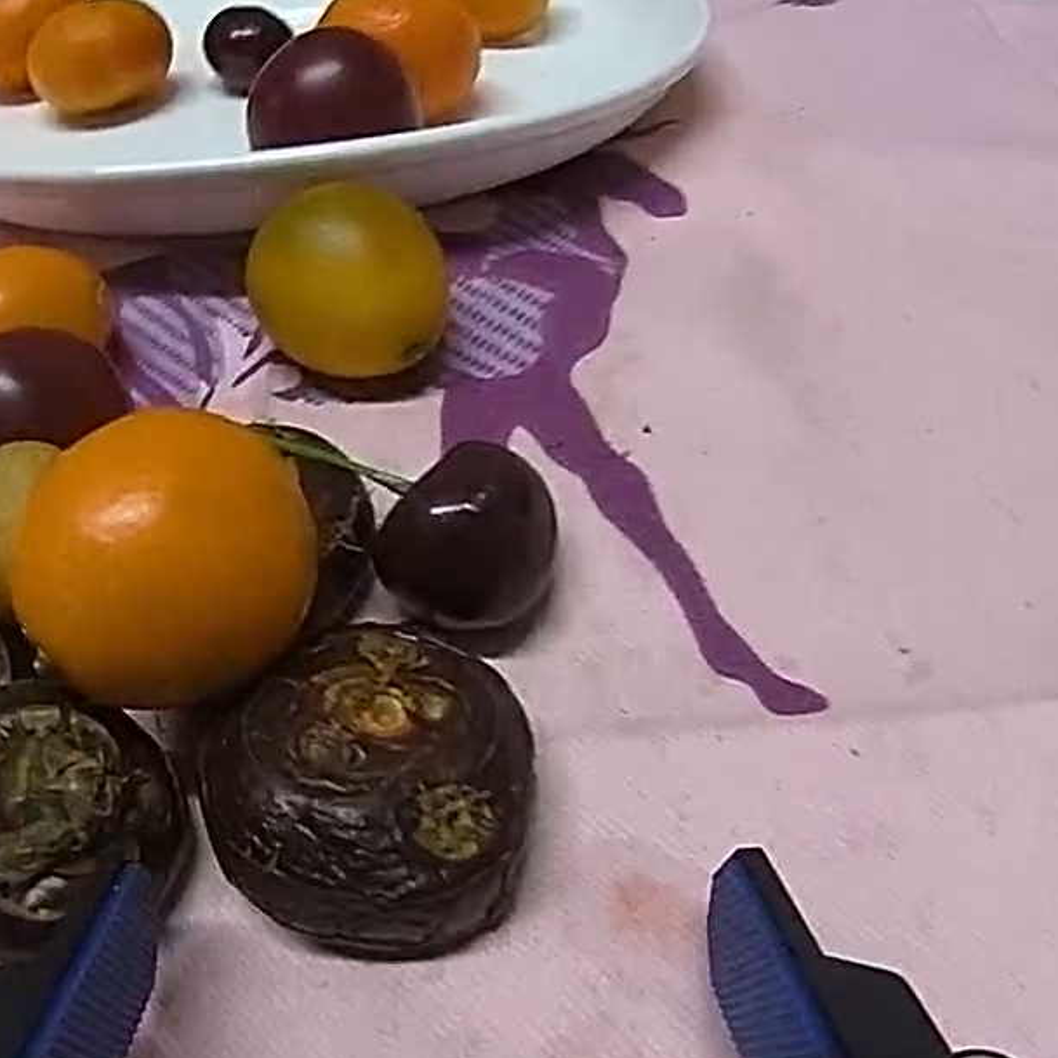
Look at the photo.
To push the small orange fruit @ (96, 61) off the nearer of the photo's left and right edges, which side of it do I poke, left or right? right
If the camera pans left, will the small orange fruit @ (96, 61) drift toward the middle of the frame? yes
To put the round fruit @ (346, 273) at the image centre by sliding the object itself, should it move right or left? right
